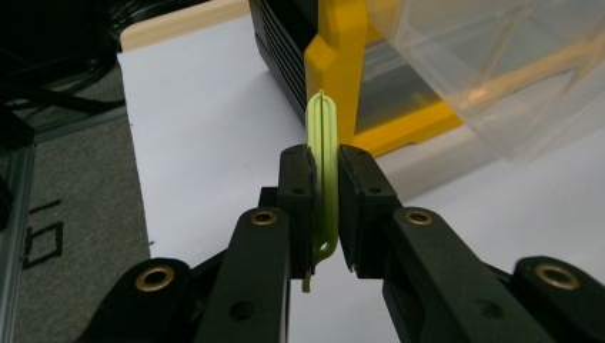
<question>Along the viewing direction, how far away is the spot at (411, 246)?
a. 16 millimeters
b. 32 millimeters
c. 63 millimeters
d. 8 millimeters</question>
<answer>c</answer>
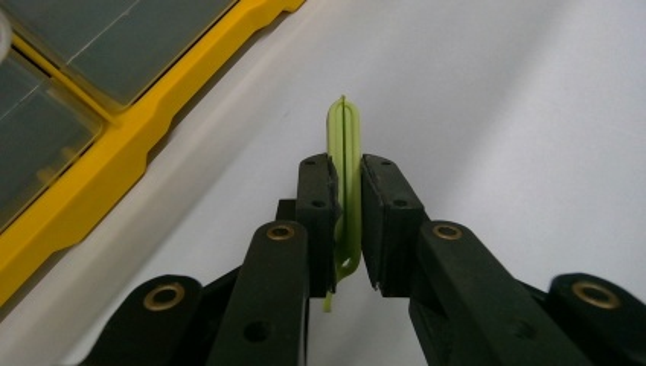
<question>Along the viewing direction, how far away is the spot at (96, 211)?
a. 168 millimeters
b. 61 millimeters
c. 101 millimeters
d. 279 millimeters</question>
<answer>a</answer>
